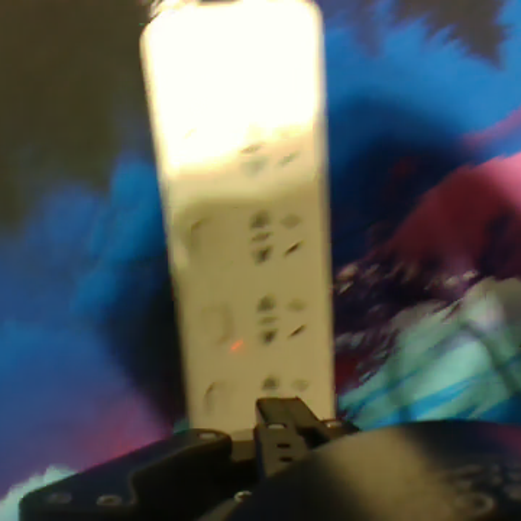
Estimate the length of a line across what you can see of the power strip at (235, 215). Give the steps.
Real size ≈ 7.4 cm
Opposite edges: (166, 219), (327, 212)
Apparent size = √((327 − 166)² + (219 − 212)²) = 161 px
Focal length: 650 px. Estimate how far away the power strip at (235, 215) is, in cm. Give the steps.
Distance from the camera = focal length × real size ÷ apparent size = 650 × 7.4 ÷ 161 = 29.9 cm
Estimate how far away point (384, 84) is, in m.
0.310
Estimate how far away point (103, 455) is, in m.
0.364
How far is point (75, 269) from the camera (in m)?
0.334
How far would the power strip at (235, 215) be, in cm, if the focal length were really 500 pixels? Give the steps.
Distance from the camera = focal length × real size ÷ apparent size = 500 × 7.4 ÷ 161 = 23.0 cm
